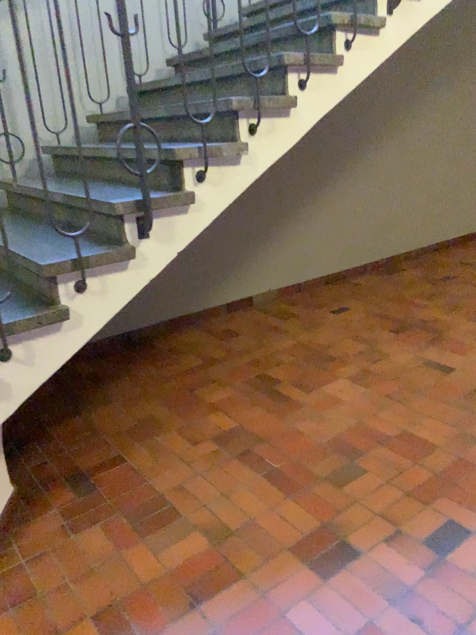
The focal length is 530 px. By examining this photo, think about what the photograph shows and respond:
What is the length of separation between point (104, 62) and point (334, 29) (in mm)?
1648

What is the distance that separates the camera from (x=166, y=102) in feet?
9.42

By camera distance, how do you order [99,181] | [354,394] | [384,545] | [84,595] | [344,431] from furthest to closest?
[354,394], [344,431], [99,181], [384,545], [84,595]

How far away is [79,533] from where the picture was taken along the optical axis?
2.14 m

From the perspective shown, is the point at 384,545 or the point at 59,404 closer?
the point at 384,545

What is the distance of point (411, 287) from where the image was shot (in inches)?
191

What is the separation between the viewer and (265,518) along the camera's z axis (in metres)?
2.17

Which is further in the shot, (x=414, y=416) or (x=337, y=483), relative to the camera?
(x=414, y=416)

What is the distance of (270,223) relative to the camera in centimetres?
469

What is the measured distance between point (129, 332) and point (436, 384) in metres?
2.28

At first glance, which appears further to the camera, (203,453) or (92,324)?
(203,453)

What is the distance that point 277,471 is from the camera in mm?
2453

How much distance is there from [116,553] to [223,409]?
1116mm

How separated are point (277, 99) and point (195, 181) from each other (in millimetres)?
552

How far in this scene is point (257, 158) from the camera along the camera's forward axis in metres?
2.31

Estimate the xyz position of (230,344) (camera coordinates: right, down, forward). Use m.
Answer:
(-0.05, 0.25, 3.86)

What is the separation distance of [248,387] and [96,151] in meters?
1.62

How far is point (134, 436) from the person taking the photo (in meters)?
2.79

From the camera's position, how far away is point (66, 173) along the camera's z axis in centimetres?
273

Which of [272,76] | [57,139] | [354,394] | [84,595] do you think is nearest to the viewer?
[84,595]

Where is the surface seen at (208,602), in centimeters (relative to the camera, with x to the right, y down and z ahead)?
(-10, 100, 181)

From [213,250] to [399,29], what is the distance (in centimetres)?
222

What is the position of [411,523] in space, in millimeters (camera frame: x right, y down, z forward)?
(694, 845, 2096)
